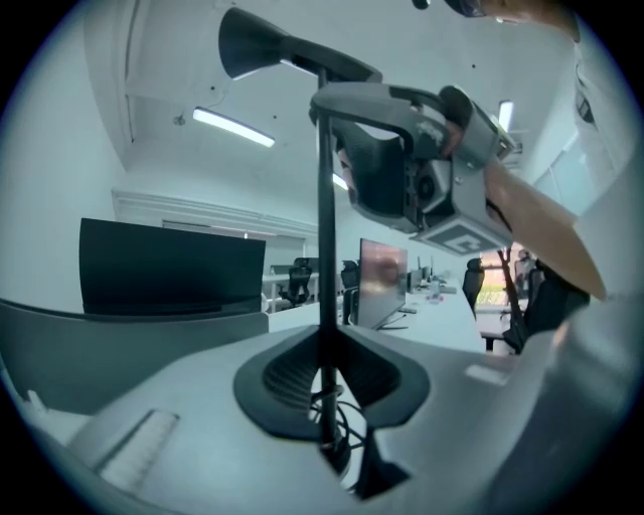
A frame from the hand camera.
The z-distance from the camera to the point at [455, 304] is 3.5 feet.
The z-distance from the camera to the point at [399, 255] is 2.7 feet.
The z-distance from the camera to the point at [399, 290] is 2.8 feet.
